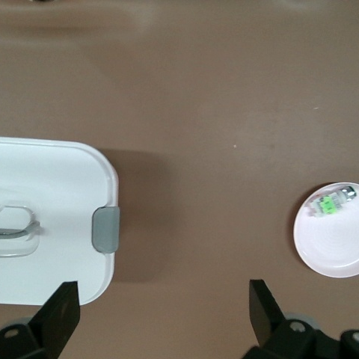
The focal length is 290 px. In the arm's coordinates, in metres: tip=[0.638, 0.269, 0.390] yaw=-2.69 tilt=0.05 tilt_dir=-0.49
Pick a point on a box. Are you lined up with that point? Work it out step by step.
Box: at (24, 217)
Going straight down, the gripper lands at: (181, 195)
Gap right in the image ≈ -0.216 m
Gap up in the image ≈ -0.008 m
Image right, in the arm's axes = (cos(yaw), sin(yaw)) = (cos(-2.69), sin(-2.69)) = (-0.900, -0.436)
Image up, in the arm's axes = (-sin(yaw), cos(yaw)) = (0.436, -0.900)
Move = gap right × image right + gap up × image up = -0.216 × (-0.900, -0.436) + (-0.008) × (0.436, -0.900) = (0.191, 0.101) m
Goal = tip + move = (0.638, 0.269) + (0.191, 0.101) = (0.829, 0.370) m
Distance to move = √(0.191² + 0.101²) = 0.216 m
Lined up (within 0.02 m)? 0.216 ≥ 0.02, so no
